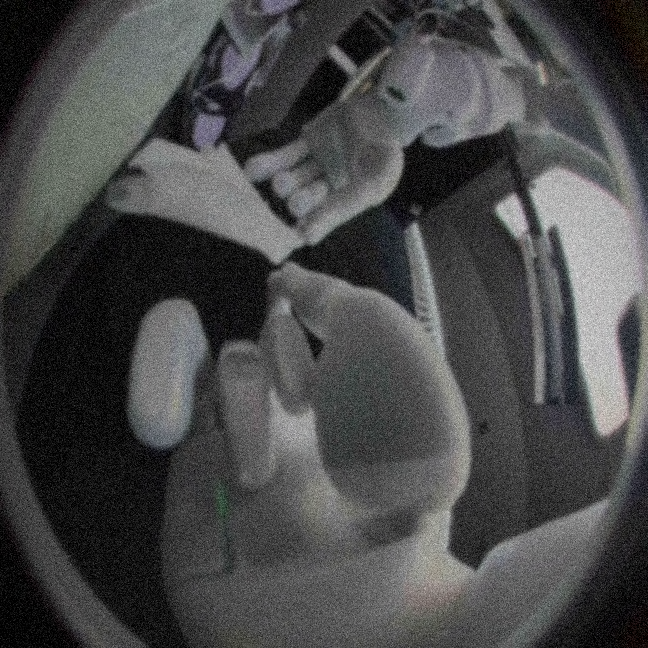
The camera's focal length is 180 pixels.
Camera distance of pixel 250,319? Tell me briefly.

The camera is 0.57 meters from pixel 250,319.

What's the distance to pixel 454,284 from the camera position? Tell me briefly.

About 1.52 meters.

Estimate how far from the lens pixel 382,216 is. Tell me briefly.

1.94 meters or so.

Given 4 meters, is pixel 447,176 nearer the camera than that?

yes

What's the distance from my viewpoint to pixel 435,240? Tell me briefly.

Its depth is about 1.92 meters.

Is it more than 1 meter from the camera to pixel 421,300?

yes

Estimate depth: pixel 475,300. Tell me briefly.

Estimated at 1.26 meters.

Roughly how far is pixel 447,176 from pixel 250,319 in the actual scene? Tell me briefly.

Best guess: 2.74 meters.

